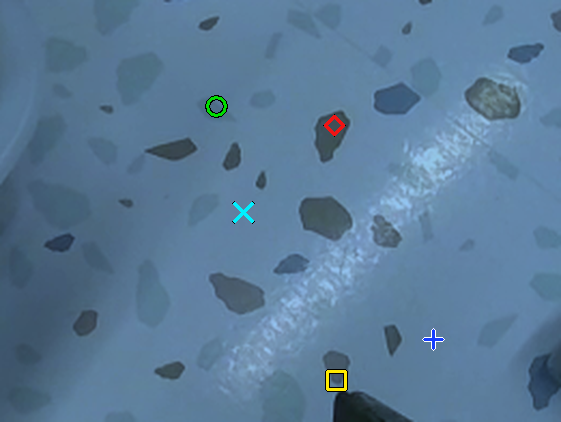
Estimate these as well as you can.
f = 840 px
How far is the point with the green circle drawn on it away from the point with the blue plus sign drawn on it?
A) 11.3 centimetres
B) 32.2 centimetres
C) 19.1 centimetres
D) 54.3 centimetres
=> A)
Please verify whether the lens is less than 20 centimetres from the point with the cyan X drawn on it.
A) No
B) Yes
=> A)
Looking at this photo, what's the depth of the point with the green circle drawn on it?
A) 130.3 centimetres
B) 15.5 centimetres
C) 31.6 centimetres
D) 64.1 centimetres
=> C)
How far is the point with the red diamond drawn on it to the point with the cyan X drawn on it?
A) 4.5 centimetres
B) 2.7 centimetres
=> A)
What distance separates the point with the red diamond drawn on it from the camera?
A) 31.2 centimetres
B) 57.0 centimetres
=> A)
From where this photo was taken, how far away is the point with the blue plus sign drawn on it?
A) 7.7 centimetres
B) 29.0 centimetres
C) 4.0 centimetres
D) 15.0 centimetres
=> B)
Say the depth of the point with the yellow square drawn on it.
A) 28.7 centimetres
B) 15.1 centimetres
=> A)
